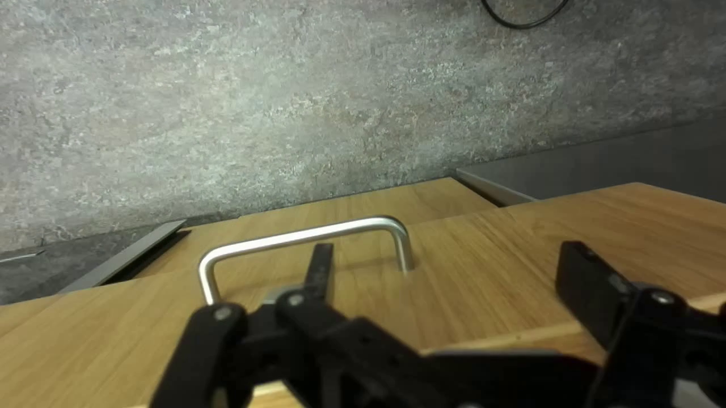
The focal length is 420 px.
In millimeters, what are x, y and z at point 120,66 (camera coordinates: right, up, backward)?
(-510, 291, -871)

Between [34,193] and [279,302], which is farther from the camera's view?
[34,193]

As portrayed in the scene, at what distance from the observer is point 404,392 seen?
7.5 cm

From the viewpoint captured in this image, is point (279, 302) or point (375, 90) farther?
point (375, 90)

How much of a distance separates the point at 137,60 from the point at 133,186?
0.271 m

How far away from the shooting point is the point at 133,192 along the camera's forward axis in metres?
0.931

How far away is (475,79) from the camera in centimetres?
90.1

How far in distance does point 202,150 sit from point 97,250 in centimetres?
30.3

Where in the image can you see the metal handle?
(306, 232)

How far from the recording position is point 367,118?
0.913 meters

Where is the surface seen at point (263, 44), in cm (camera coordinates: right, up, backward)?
(-21.1, 33.6, -87.0)

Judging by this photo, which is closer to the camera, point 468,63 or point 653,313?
point 653,313

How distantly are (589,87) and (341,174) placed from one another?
578mm

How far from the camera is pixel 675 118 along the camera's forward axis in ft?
3.087

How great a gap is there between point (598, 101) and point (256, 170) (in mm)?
776

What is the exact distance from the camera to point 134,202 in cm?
93.5

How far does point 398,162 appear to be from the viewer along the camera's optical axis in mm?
938

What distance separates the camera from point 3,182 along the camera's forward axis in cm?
91.6
